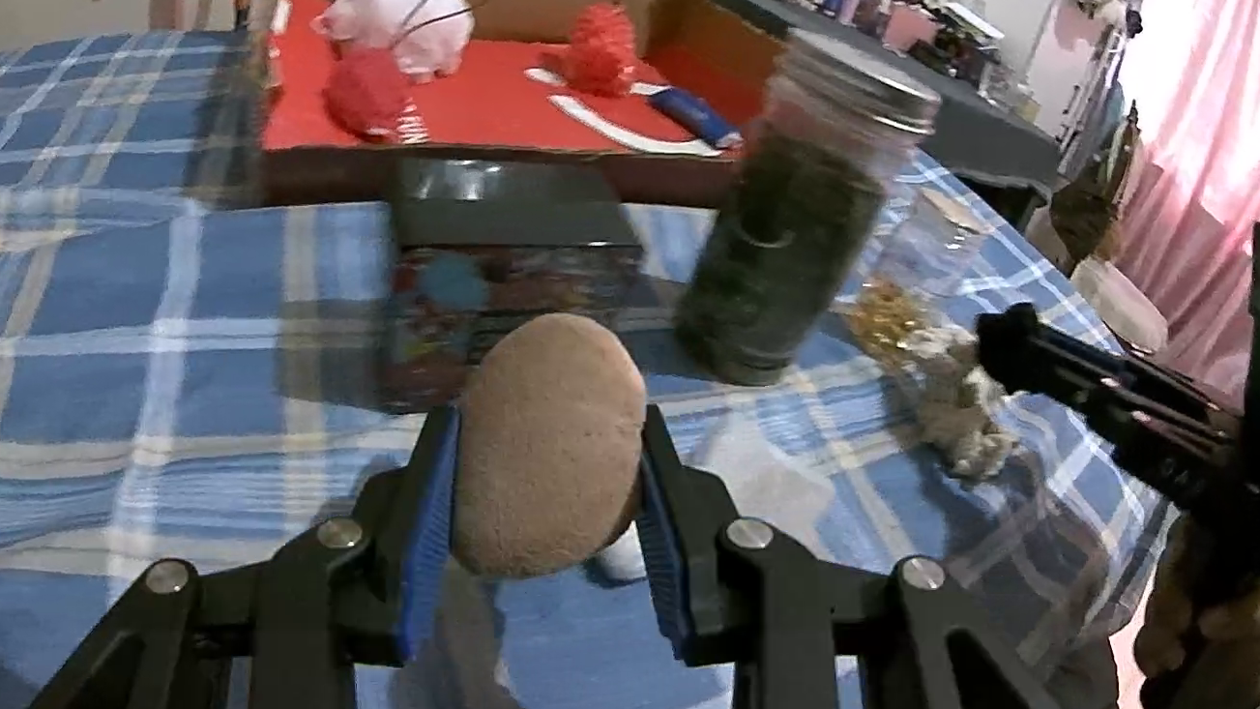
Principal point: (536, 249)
What would the coordinates of the red knitted ball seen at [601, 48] be in the camera's reference frame (x right, y down, z forward), in centimeters? -> 4.3, -16.1, 40.4
Identify the metal lid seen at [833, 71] and give its position relative to the camera as x, y, z in centimeters, using the axes x right, y down, z forward. -> 8.7, -6.1, 15.6
Please provide the camera-relative position of the tan oval sponge as an (x, y, z) triple in centimeters, using the convention x right, y down, z forward. -> 0.2, 2.4, 10.6
